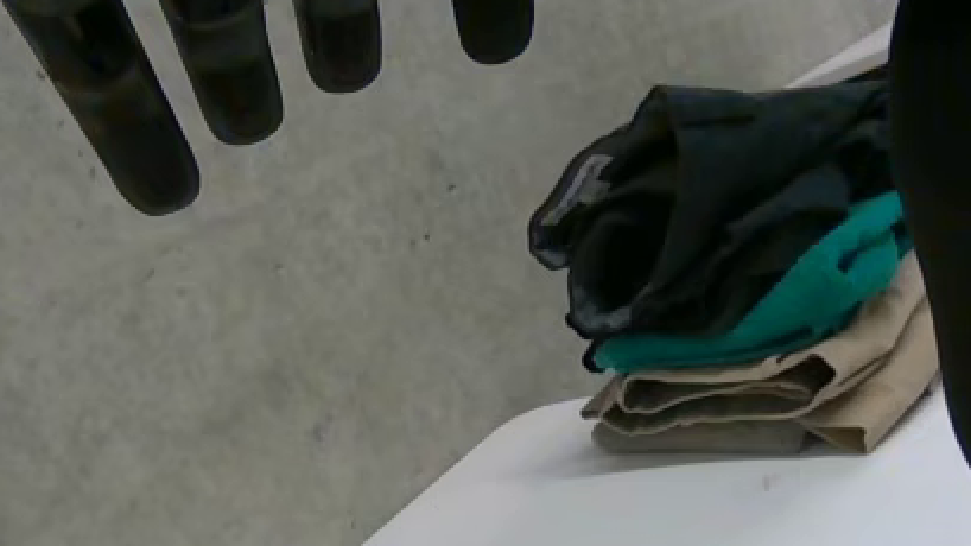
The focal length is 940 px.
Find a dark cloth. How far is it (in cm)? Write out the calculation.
Location: (675, 219)
Endpoints: (536, 217), (852, 204)
Apparent size = sqrt((852 - 536)^2 + (217 - 204)^2) = 316 px
True size ≈ 20.2 cm
Depth = focal length * true size / apparent size = 940 * 20.2 / 316 = 60.1 cm
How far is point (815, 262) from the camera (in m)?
0.551
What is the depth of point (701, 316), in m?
0.594
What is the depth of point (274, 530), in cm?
76.5
